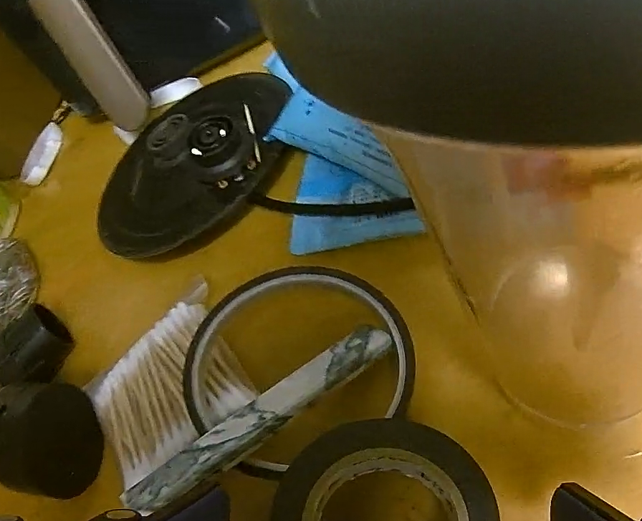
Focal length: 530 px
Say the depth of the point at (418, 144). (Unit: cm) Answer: 6.4cm
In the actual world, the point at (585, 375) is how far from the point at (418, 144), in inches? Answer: 3.6in
